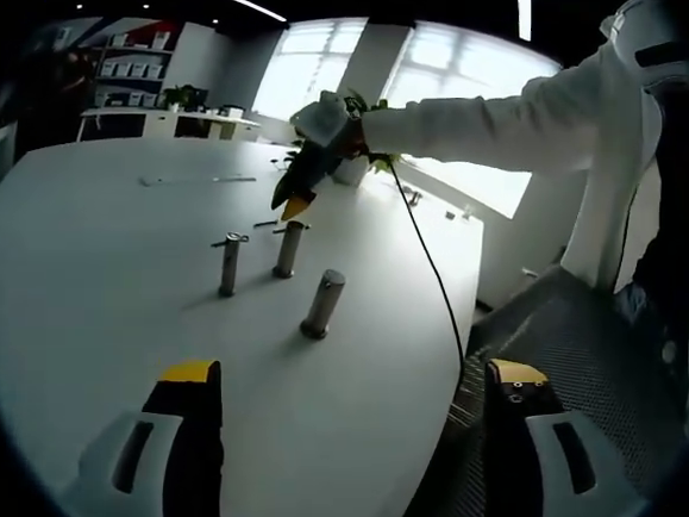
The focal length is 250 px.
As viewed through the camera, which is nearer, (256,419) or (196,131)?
(256,419)

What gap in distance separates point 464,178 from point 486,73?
1.236 metres

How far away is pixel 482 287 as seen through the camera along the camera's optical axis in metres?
2.273

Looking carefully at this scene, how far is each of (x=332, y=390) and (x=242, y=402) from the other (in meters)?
0.073

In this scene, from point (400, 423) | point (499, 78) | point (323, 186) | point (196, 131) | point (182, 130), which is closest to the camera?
point (400, 423)

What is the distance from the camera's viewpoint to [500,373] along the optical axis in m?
0.086

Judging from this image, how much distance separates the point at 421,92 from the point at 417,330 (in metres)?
2.800

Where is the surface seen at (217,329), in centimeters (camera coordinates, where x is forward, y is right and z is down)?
(19.0, -10.8, 6.0)

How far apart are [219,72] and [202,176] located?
5.499 meters

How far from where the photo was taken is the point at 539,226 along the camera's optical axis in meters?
1.864

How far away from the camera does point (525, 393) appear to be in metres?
0.068

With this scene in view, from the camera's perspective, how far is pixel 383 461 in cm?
13.7

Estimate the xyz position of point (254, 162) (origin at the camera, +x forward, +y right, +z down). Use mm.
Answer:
(753, -298, -314)

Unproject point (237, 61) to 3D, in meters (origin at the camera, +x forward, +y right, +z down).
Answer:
(3.608, -2.185, -3.963)

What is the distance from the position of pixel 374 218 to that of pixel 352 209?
6.1 cm

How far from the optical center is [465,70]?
1.895 m

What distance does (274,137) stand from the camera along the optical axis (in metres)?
3.439

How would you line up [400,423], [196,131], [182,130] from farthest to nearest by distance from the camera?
[196,131]
[182,130]
[400,423]

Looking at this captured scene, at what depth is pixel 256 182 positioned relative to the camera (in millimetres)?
569

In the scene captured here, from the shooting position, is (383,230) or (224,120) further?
(224,120)

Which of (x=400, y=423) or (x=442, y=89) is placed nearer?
(x=400, y=423)

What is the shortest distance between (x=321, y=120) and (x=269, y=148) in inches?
38.70

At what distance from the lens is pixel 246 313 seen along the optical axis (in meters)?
0.220
